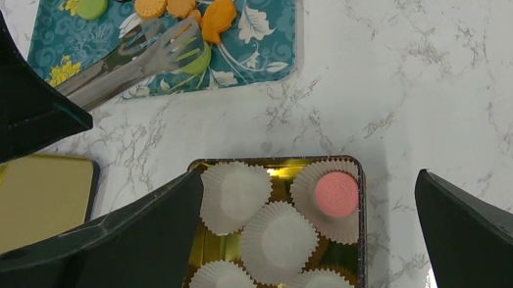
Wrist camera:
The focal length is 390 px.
Is the pink cookie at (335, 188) placed to the left of the hand?
[1] No [2] Yes
1

In the wrist camera image, does the pink cookie need to be moved right or left to be at the tray at (255, 53)?
[1] right [2] left
2

Looking from the pink cookie in the image, is the tray at (255, 53) up or down?
[1] up [2] down
1

